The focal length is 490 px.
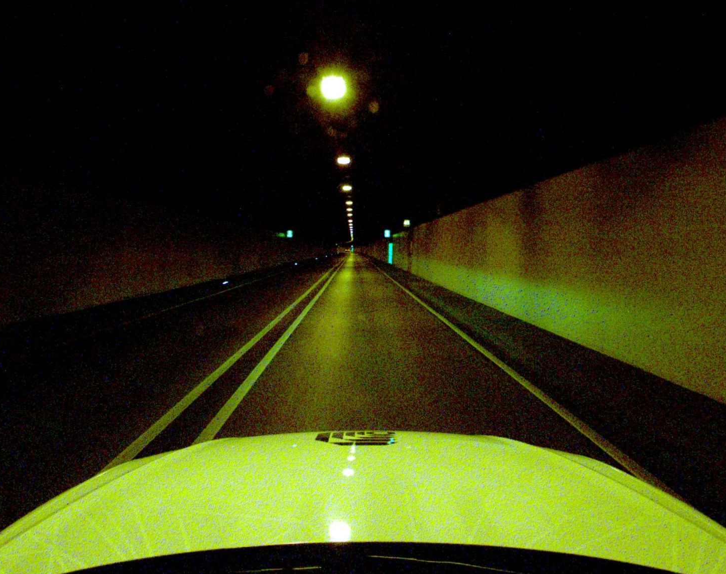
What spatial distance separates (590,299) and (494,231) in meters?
4.84

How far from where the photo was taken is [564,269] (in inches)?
311

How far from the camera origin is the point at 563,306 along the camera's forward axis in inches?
312

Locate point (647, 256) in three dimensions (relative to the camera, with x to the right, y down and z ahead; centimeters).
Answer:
(325, -35, 566)

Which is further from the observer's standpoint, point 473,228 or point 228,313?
point 473,228

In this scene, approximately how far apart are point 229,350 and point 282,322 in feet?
8.93

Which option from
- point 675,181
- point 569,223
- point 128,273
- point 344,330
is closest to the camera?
point 675,181

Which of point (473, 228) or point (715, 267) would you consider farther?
point (473, 228)

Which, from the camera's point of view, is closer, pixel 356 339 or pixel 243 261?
pixel 356 339

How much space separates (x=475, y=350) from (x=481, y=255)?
231 inches

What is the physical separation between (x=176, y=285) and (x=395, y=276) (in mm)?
12465

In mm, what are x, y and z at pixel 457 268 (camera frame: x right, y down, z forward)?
(3045, -602, 15860)

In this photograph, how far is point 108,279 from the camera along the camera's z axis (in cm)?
1217

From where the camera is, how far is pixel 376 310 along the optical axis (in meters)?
12.1

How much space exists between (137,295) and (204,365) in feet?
27.8

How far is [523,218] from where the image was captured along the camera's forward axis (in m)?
9.73

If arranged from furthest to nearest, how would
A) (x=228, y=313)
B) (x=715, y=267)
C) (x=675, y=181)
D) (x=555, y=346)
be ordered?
(x=228, y=313), (x=555, y=346), (x=675, y=181), (x=715, y=267)

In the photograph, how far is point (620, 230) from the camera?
6.23 meters

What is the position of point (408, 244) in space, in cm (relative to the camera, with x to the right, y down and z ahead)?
(281, -261, 2998)

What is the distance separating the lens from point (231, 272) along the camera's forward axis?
80.3 feet

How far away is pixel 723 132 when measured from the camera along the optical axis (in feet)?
14.7

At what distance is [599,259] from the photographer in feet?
22.1

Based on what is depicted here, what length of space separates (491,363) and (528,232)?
146 inches
